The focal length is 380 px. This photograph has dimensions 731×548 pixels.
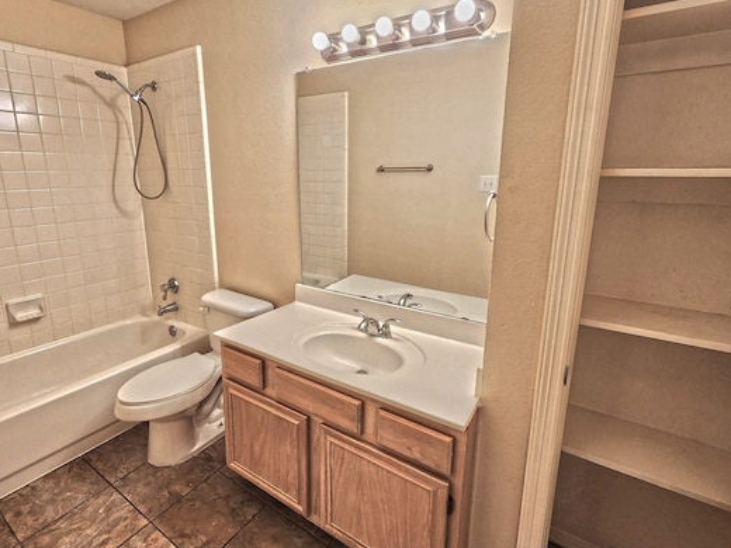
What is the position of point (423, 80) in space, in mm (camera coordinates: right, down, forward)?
(215, -728, 1407)

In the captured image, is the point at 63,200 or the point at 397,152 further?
the point at 63,200

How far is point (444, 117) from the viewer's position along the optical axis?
1395 mm

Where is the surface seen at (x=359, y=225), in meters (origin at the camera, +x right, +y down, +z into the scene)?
(-0.03, -0.22, 1.69)

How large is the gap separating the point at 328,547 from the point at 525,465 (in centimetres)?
88

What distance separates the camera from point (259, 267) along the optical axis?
2.10 meters

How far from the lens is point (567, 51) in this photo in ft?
2.78

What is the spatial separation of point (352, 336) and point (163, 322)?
5.61 ft

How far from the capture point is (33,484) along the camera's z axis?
1.76 meters

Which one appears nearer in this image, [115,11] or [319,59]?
[319,59]

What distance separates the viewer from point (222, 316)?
84.2 inches

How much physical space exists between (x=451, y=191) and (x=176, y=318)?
2.08 metres

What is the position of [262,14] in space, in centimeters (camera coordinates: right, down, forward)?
(-49, -122, 171)

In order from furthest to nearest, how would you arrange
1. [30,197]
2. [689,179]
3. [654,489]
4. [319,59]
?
1. [30,197]
2. [319,59]
3. [654,489]
4. [689,179]

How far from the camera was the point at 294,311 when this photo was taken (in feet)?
5.94

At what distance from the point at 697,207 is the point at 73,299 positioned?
10.0 feet

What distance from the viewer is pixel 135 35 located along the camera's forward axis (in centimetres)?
222

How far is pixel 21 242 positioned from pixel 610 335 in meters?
2.88

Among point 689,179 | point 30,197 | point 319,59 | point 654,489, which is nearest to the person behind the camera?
point 689,179

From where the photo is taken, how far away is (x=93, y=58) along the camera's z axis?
7.15ft

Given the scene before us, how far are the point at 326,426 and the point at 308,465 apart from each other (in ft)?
0.71

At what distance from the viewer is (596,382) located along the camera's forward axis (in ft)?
4.44

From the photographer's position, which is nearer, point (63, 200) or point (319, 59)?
point (319, 59)
